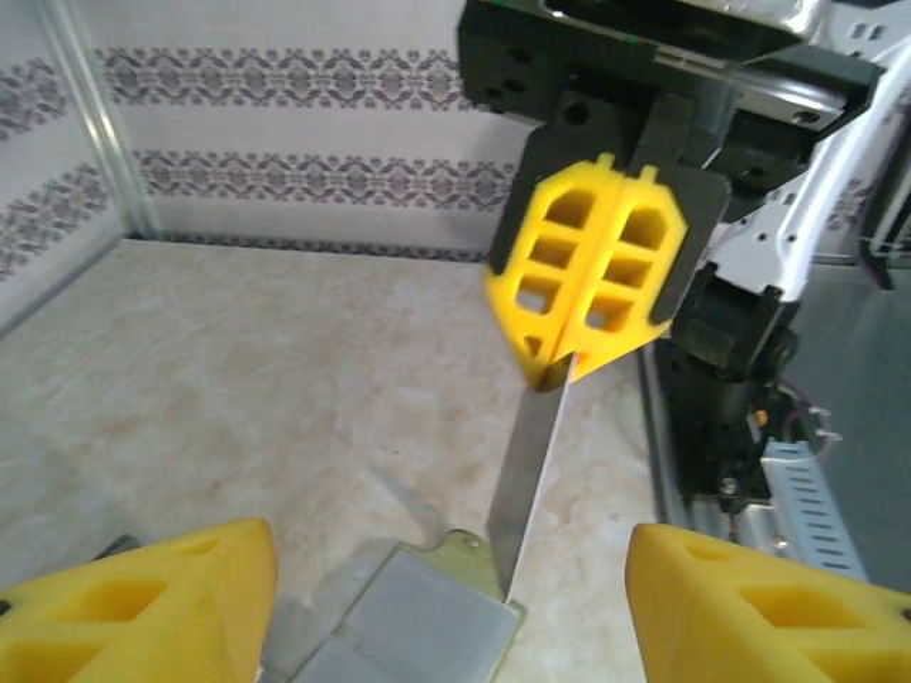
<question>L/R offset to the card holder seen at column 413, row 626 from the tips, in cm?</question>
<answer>left by 2.4</answer>
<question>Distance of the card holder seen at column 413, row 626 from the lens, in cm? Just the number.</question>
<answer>36.4</answer>
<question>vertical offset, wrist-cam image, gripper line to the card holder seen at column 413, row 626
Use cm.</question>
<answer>down by 25.3</answer>
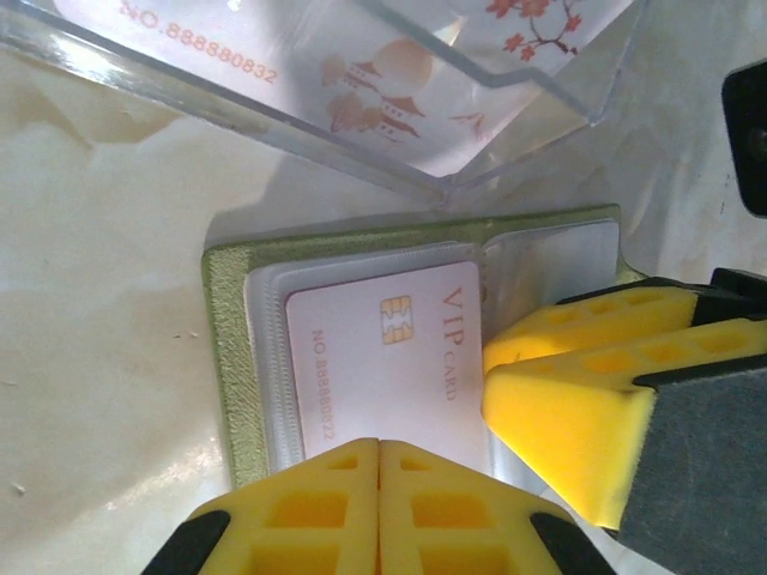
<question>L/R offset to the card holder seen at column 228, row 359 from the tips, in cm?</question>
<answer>left by 3.4</answer>
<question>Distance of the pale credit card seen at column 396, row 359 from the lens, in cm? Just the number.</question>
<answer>11.8</answer>
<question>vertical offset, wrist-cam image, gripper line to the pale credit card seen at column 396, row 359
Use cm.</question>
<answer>up by 0.5</answer>
